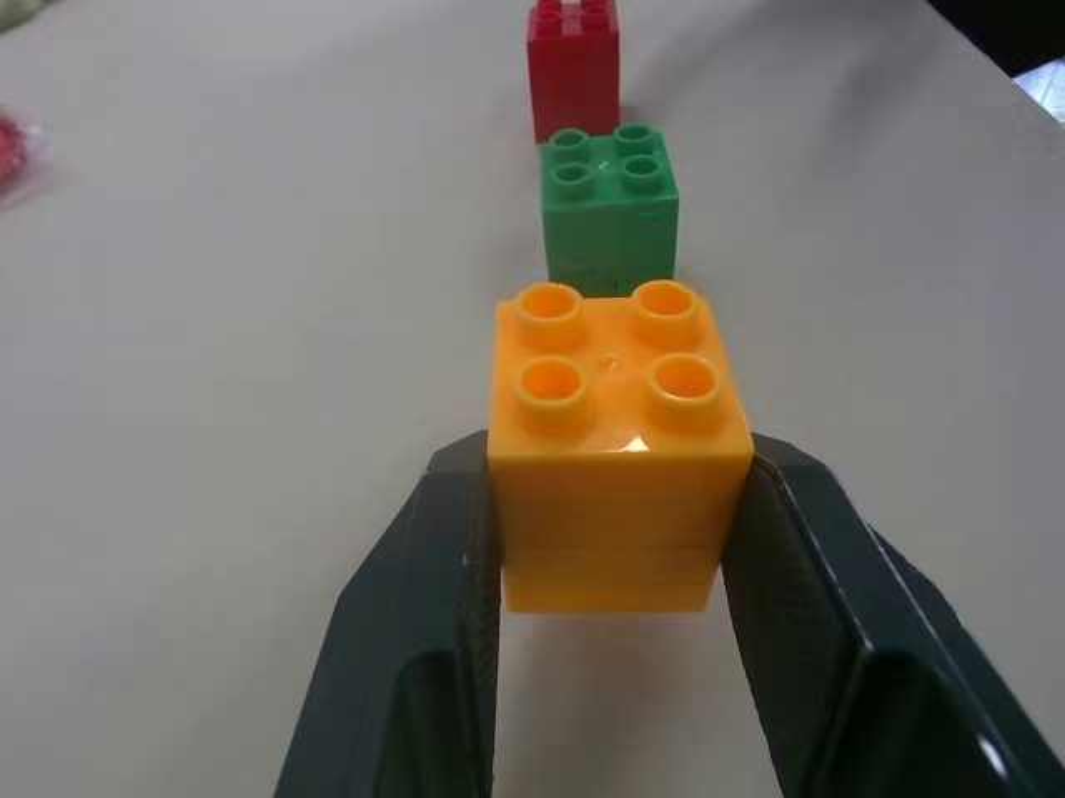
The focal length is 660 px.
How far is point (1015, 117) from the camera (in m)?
0.21
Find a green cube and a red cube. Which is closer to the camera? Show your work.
Green cube: at (608, 208), depth ≈ 15.3 cm
Red cube: at (573, 67), depth ≈ 21.5 cm
Depths: 15.3 < 21.5
Answer: green cube
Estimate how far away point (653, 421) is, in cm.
8.1
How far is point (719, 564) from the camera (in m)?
0.09
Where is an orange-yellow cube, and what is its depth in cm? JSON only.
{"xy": [614, 441], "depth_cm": 8.0}
